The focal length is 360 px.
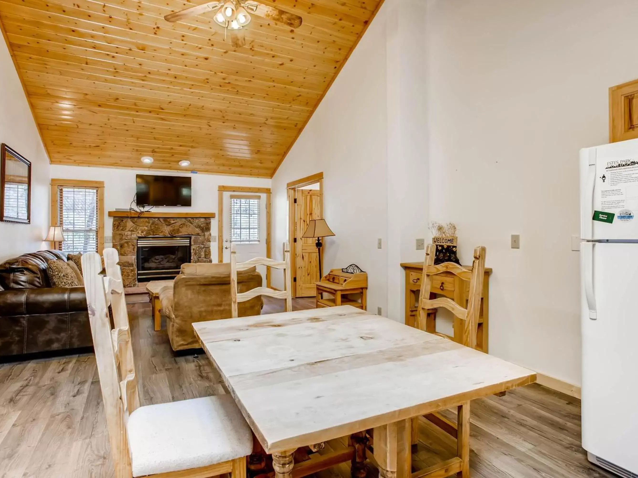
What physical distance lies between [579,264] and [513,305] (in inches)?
33.2

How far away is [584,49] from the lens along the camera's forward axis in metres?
2.50

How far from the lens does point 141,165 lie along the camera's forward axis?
20.9 feet

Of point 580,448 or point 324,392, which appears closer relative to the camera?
point 324,392

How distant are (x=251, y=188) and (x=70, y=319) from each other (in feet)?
15.0

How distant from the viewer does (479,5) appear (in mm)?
3245

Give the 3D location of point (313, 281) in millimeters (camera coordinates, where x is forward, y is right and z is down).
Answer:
(6484, -119, 778)

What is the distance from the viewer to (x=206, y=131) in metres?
5.72

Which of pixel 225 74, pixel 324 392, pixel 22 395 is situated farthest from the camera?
pixel 225 74

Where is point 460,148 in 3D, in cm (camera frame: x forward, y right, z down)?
(344, 134, -87)

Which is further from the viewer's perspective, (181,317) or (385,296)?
(385,296)

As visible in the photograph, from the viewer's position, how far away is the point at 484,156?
322cm

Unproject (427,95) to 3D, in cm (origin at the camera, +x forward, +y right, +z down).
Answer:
(379, 113, -151)

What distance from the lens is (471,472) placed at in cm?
175

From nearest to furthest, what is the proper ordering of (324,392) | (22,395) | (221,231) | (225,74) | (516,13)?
1. (324,392)
2. (22,395)
3. (516,13)
4. (225,74)
5. (221,231)

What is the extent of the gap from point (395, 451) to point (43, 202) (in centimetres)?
635

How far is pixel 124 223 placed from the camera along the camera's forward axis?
6372 millimetres

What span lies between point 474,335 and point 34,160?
19.2 ft

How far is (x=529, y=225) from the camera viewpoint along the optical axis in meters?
2.85

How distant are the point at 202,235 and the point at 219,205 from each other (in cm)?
68

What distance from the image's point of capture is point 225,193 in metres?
7.17

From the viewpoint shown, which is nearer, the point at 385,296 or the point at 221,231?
the point at 385,296

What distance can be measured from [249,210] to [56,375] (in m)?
4.93
